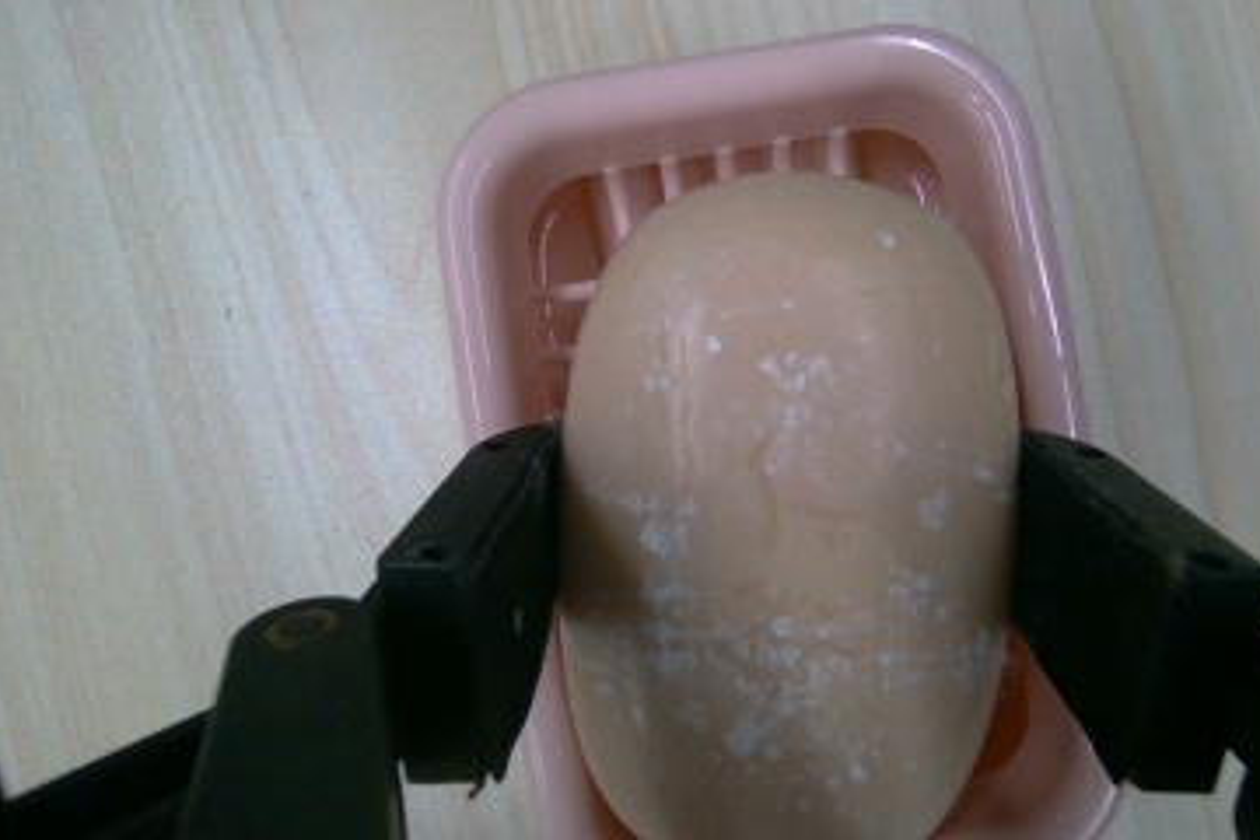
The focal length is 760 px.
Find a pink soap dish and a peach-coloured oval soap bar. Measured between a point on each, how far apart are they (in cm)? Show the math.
Pink soap dish: at (883, 106), depth ≈ 10.9 cm
Peach-coloured oval soap bar: at (792, 421), depth ≈ 7.5 cm
Difference across the image ≈ 4.8 cm
Depth difference = 10.9 - 7.5 = 3.4 cm
Distance = √(difference across the image² + depth difference²) = √(4.8² + 3.4²) = 5.9 cm
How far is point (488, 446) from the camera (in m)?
0.09
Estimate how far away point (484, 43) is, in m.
0.14
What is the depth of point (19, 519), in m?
0.14
